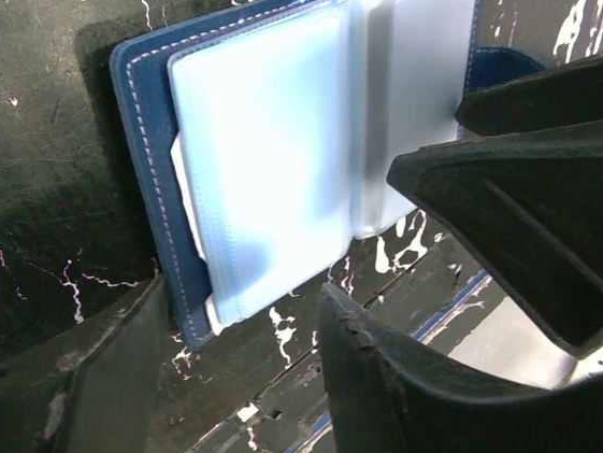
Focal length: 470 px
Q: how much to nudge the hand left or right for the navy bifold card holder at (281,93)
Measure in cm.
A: 1.2 cm to the right
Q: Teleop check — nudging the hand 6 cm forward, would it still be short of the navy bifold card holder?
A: No
